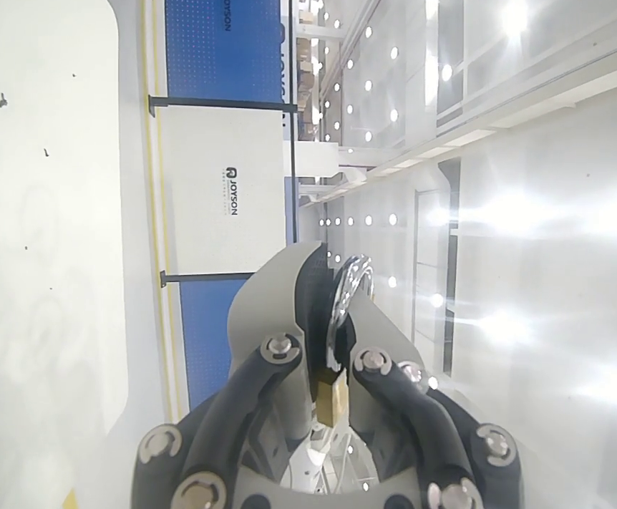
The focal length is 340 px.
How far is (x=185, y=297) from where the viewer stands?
3031 mm

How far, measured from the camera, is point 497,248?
4.261 metres

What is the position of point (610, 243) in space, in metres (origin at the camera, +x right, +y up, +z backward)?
(3.113, 0.123, -3.214)

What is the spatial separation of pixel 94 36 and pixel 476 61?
4902 mm

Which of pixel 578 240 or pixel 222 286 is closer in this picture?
pixel 222 286

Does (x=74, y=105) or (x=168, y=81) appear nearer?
(x=74, y=105)

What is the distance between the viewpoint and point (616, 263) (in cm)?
317.1

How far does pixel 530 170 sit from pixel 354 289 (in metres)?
4.708

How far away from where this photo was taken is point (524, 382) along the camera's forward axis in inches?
156.25

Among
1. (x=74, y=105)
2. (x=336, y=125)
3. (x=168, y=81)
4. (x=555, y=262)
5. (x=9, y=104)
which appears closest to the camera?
(x=9, y=104)

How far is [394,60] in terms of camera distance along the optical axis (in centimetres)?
557.9

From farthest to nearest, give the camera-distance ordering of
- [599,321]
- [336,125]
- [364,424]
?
[336,125] → [599,321] → [364,424]

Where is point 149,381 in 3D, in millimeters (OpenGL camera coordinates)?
(-1235, -980, -2652)

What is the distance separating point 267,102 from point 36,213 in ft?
9.370

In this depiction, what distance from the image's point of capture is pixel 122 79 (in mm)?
2352

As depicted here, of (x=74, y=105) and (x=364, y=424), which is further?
(x=74, y=105)

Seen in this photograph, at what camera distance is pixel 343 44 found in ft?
21.961

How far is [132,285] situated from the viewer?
2441 mm

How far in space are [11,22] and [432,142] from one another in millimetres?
5044

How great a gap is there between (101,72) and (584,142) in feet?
14.571

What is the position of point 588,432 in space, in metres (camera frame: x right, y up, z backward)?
(3.174, -2.016, -3.404)

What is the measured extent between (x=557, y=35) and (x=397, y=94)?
261.4cm

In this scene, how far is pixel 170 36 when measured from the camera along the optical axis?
2.747 m
